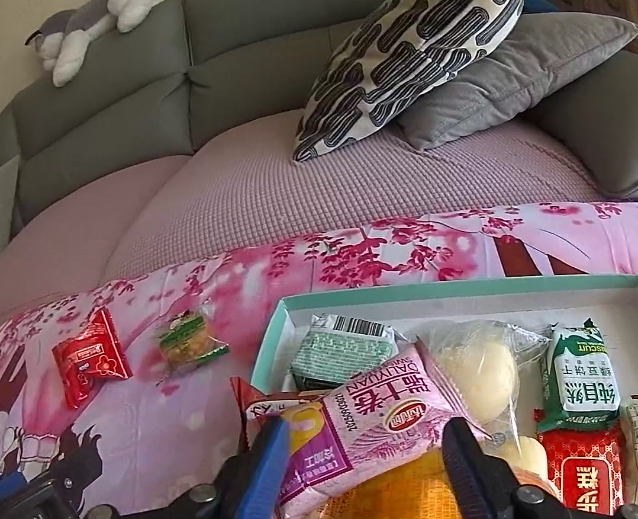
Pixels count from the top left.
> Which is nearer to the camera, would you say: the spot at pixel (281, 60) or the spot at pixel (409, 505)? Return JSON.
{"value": "spot at pixel (409, 505)"}
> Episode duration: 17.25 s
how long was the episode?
17.25 s
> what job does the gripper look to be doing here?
Sorting packaged snacks, probably into or out of a box
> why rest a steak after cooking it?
Resting lets the juices settle so less runs out when you cut it.
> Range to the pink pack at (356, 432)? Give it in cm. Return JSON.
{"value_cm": 13.4}
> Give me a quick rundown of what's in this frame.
Wrapped snacks sit in a shallow white box with a mint-green rim, on a pink floral cloth, with two more small packets lying outside it. Dark gripper jaws reach in from the bottom edge around a pink packet. Behind is a grey-green sofa with a pink seat cover, two cushions and part of a grey and white plush toy.
